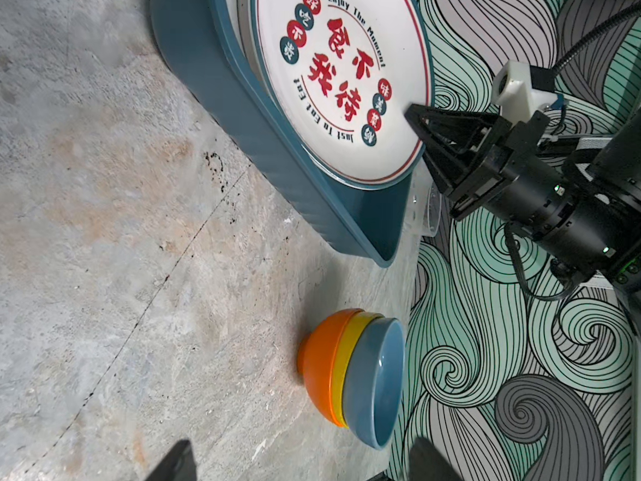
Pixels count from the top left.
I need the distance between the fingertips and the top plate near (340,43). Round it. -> Close to 0.31 m.
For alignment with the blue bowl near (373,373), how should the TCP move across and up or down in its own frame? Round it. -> The in-plane displacement from the gripper axis to the blue bowl near (373,373) amounts to 0.07 m to the right and 0.15 m down.
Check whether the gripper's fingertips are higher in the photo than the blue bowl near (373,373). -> No.
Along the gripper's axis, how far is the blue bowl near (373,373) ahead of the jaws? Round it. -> Approximately 0.18 m.
